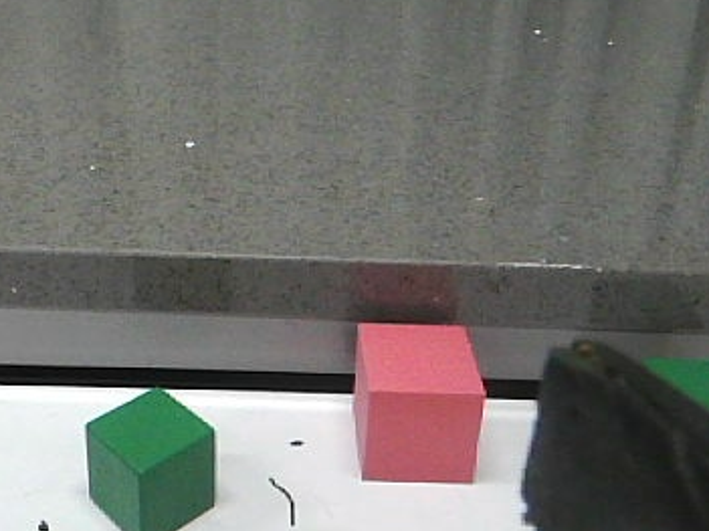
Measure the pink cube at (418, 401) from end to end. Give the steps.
True size: about 8.1 cm
Edges: (416, 479), (421, 325)
Size in the image = sqrt((421 - 416)^2 + (479 - 325)^2) = 154 px
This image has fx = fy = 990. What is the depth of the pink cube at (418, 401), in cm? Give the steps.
Depth = focal length * true size / size in the image = 990 * 8.1 / 154 = 52.1 cm
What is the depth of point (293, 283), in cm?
56.8
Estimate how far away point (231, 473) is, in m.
0.538
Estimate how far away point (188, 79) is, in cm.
81.6
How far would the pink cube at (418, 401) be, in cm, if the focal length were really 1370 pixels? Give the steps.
Depth = focal length * true size / size in the image = 1370 * 8.1 / 154 = 72.1 cm
